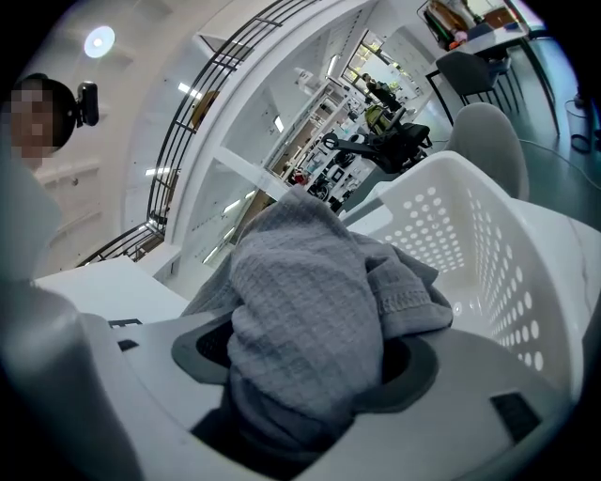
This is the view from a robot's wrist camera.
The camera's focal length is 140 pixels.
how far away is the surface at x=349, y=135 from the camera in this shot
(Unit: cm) 212.9 centimetres
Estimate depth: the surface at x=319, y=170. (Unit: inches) 92.4 inches
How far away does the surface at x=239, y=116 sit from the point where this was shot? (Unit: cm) 188.9 centimetres
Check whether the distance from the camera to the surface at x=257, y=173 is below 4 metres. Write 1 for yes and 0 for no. 1
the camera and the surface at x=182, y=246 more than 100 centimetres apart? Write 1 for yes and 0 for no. 1
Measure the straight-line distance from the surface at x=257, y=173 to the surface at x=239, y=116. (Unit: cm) 109.3 centimetres
